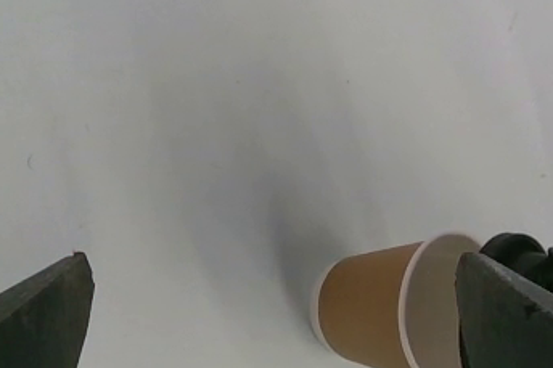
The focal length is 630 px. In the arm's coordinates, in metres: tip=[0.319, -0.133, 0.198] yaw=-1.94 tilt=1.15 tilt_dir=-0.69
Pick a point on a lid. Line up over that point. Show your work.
Lid: at (513, 249)
Where the gripper would land: (52, 287)
Error right in the image ≈ 0.185 m
Error up in the image ≈ 0.017 m
Image right, in the arm's axes = (cos(yaw), sin(yaw)) = (cos(-1.94), sin(-1.94)) = (-0.361, -0.933)
Image up, in the arm's axes = (-sin(yaw), cos(yaw)) = (0.933, -0.361)
Move = error right × image right + error up × image up = 0.185 × (-0.361, -0.933) + 0.017 × (0.933, -0.361) = (-0.051, -0.179) m
Target = tip + move = (0.319, -0.133) + (-0.051, -0.179) = (0.268, -0.312) m
Length of the move = √((-0.051)² + (-0.179)²) = 0.186 m
Lined up already (within 0.02 m)? 0.186 ≥ 0.02, so no
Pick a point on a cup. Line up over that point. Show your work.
Cup: at (368, 312)
Where the gripper would land: (52, 287)
Error right in the image ≈ 0.151 m
Error up in the image ≈ -0.013 m
Image right, in the arm's axes = (cos(yaw), sin(yaw)) = (cos(-1.94), sin(-1.94)) = (-0.361, -0.933)
Image up, in the arm's axes = (-sin(yaw), cos(yaw)) = (0.933, -0.361)
Move = error right × image right + error up × image up = 0.151 × (-0.361, -0.933) + (-0.013) × (0.933, -0.361) = (-0.067, -0.136) m
Target = tip + move = (0.319, -0.133) + (-0.067, -0.136) = (0.252, -0.269) m
Length of the move = √((-0.067)² + (-0.136)²) = 0.152 m
Lined up already (within 0.02 m)? 0.152 ≥ 0.02, so no
